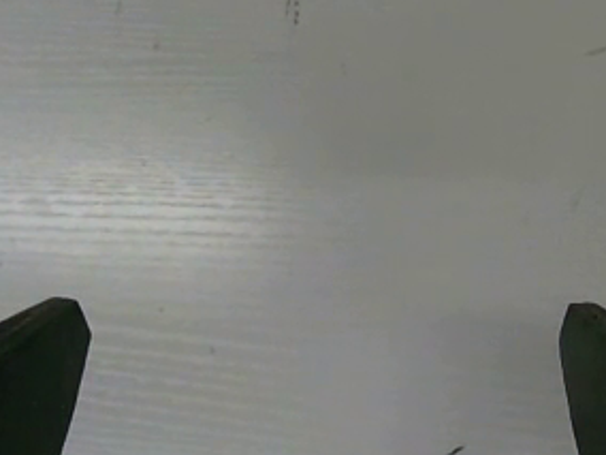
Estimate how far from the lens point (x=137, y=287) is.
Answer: Looks like 34.0 cm.
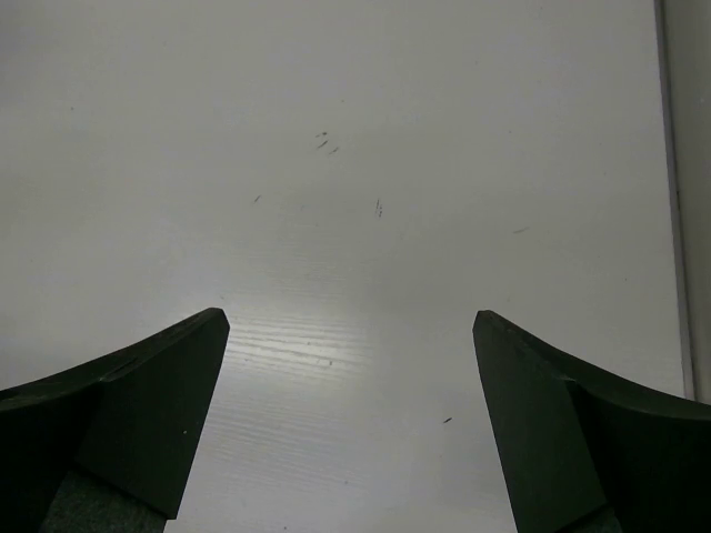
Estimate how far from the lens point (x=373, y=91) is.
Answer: Looks like 42.3 cm.
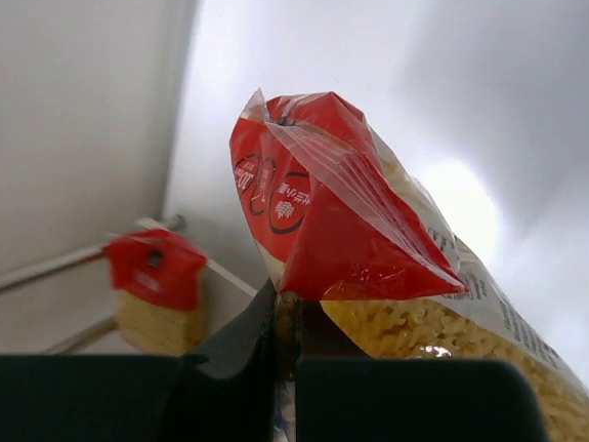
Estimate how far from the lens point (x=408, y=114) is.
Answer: Looks like 43.0 cm.
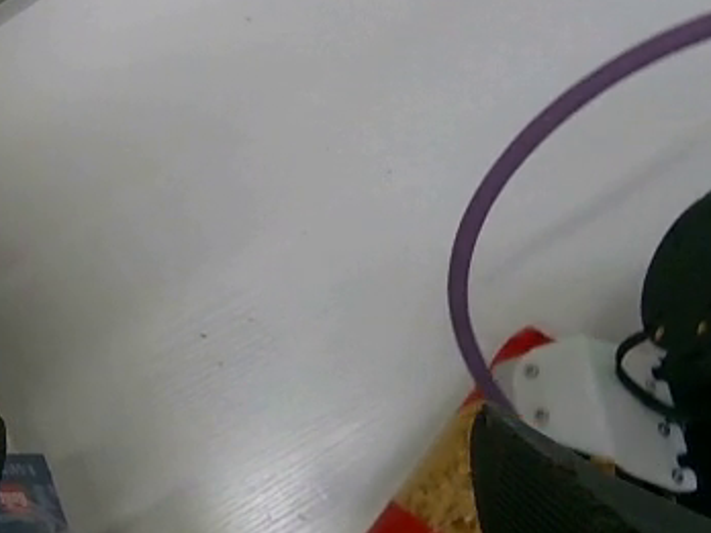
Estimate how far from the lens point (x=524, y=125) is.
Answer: Looks like 52.8 cm.
